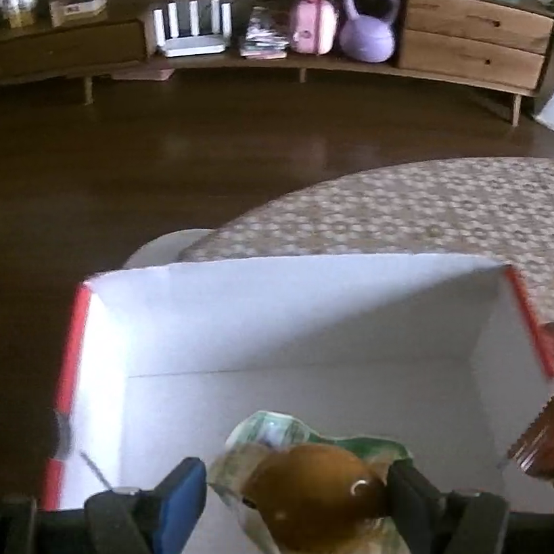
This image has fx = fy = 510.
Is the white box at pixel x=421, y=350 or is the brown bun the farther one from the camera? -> The white box.
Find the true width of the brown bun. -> About 3.3 cm.
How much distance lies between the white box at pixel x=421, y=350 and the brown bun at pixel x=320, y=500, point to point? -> About 27.0 cm.
